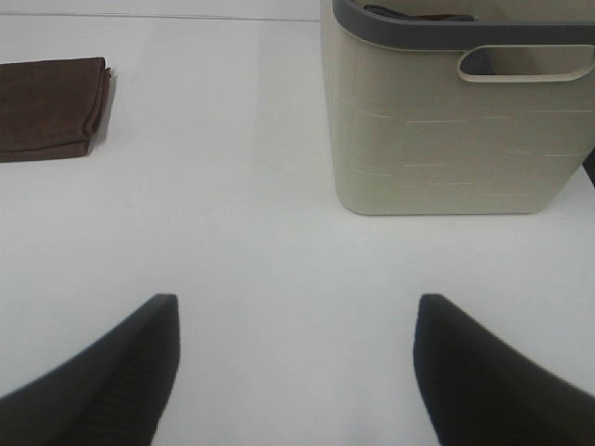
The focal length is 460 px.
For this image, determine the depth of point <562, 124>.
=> About 0.350 meters.
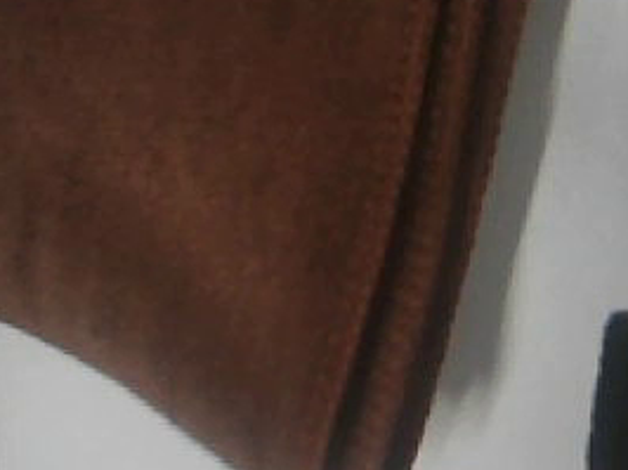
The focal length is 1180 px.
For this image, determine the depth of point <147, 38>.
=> About 0.197 meters.
